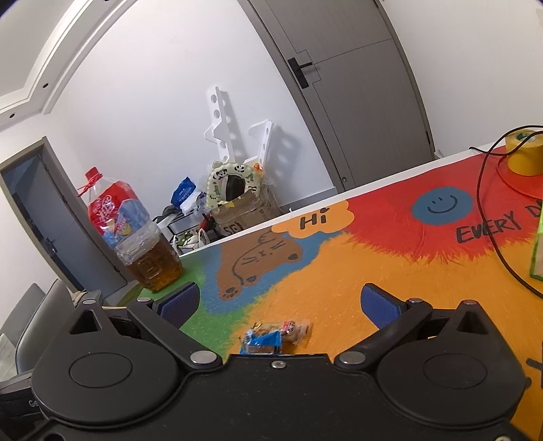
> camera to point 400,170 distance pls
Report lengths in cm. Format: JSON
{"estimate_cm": 176.0}
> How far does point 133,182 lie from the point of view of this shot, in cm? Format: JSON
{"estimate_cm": 213.3}
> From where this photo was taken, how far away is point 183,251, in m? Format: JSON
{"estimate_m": 1.882}
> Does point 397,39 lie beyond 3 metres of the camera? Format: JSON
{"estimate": false}
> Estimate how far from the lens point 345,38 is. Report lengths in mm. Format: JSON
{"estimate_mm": 1302}
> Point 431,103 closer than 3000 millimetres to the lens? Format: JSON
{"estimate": true}
